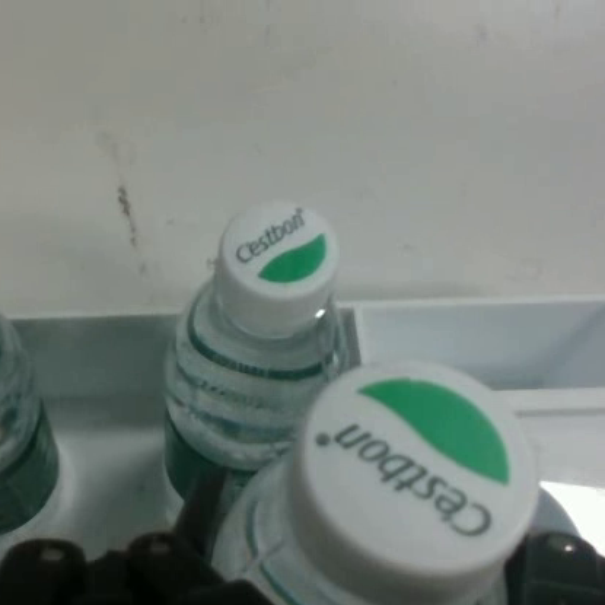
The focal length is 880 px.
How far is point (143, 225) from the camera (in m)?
0.466
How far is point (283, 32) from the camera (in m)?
0.530
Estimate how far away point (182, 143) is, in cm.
49.1
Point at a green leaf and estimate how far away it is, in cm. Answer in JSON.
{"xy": [443, 416], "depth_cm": 13.4}
